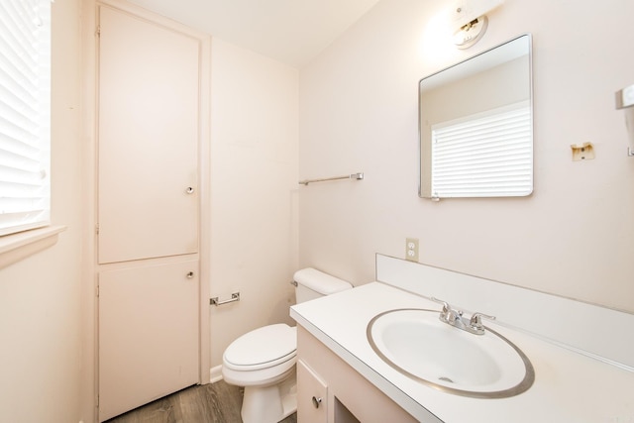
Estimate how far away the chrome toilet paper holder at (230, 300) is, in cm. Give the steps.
Opposite edges: (209, 303), (240, 296)
True size: about 22.3 cm
Apparent size = sqrt((240 - 209)^2 + (303 - 296)^2) = 32 px
Focal length: about 230 px
Distance = focal length * true size / apparent size = 230 * 22.3 / 32 = 160.3 cm
